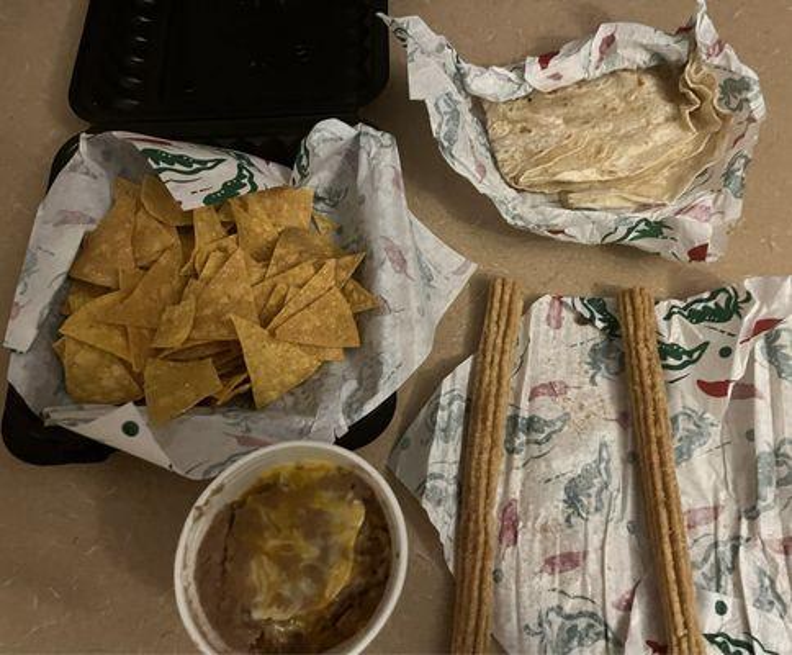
> Say how far the pile of tortilla chips near [205, 300] is from the point at [607, 346]. Use inches. Just the number.
8.9
> How far is the pile of tortilla chips near [205, 300] from where the picture was taken, in inches? Just the number.
24.1
> What's the camera depth reading for the point at [684, 228], in inches? Just the number.
25.0
